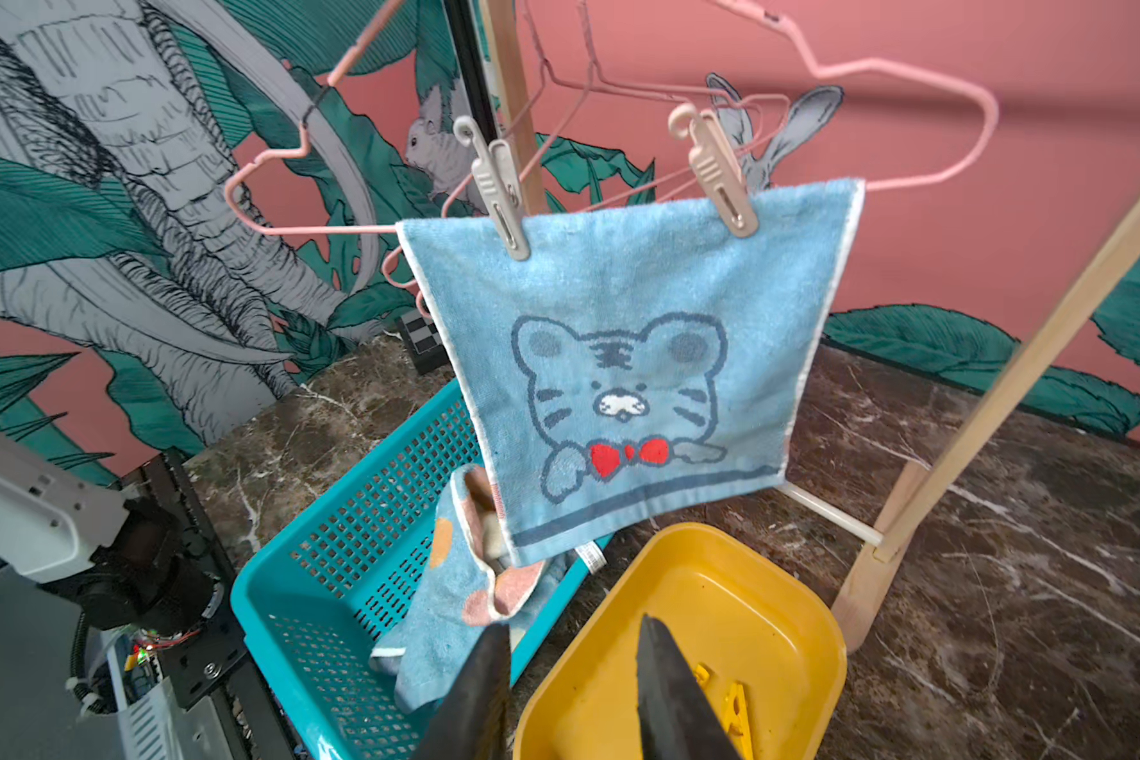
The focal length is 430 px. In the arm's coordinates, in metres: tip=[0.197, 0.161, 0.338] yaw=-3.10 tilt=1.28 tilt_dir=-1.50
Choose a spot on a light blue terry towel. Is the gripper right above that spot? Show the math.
Light blue terry towel: pixel (630, 348)
Spot straight below the gripper: below the picture
Error right in the picture ~ 0.031 m
Error up in the picture ~ 0.185 m
Picture right, in the arm's axes = (cos(yaw), sin(yaw)) = (cos(-3.10), sin(-3.10)) = (-0.999, -0.042)
Picture up, in the arm's axes = (-sin(yaw), cos(yaw)) = (0.042, -0.999)
Move = error right * picture right + error up * picture up = 0.031 * (-0.999, -0.042) + 0.185 * (0.042, -0.999) = (-0.023, -0.186) m
New position = tip + move = (0.197, 0.161) + (-0.023, -0.186) = (0.174, -0.025) m
Length of the move = sqrt((-0.023)**2 + (-0.186)**2) = 0.187 m
Lined up (within 0.02 m)? 0.187 >= 0.02, so no
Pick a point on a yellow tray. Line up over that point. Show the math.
Yellow tray: pixel (746, 618)
Spot straight below the gripper: below the picture
Error right in the picture ~ 0.120 m
Error up in the picture ~ 0.116 m
Picture right, in the arm's axes = (cos(yaw), sin(yaw)) = (cos(-3.10), sin(-3.10)) = (-0.999, -0.042)
Picture up, in the arm's axes = (-sin(yaw), cos(yaw)) = (0.042, -0.999)
Move = error right * picture right + error up * picture up = 0.120 * (-0.999, -0.042) + 0.116 * (0.042, -0.999) = (-0.115, -0.121) m
New position = tip + move = (0.197, 0.161) + (-0.115, -0.121) = (0.082, 0.040) m
Length of the move = sqrt((-0.115)**2 + (-0.121)**2) = 0.167 m
Lined up to begin with (within 0.02 m)? 0.167 >= 0.02, so no
